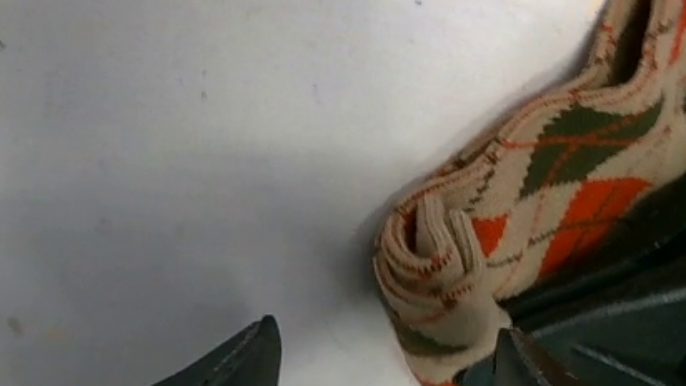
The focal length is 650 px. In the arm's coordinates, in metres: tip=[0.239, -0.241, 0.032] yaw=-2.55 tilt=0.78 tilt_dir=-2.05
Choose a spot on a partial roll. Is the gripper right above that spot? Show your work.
Partial roll: pixel (448, 267)
Where the gripper would land: (323, 292)
Error right in the picture ≈ 0.024 m
Error up in the picture ≈ 0.008 m
Picture right, in the arm's axes = (cos(yaw), sin(yaw)) = (cos(-2.55), sin(-2.55)) = (-0.830, -0.558)
Picture up, in the arm's axes = (-sin(yaw), cos(yaw)) = (0.558, -0.830)
Move = error right * picture right + error up * picture up = 0.024 * (-0.830, -0.558) + 0.008 * (0.558, -0.830) = (-0.015, -0.020) m
New position = tip + move = (0.239, -0.241) + (-0.015, -0.020) = (0.224, -0.261) m
Distance to move = sqrt((-0.015)^2 + (-0.020)^2) = 0.025 m
Lined up (within 0.02 m)? 0.025 >= 0.02, so no
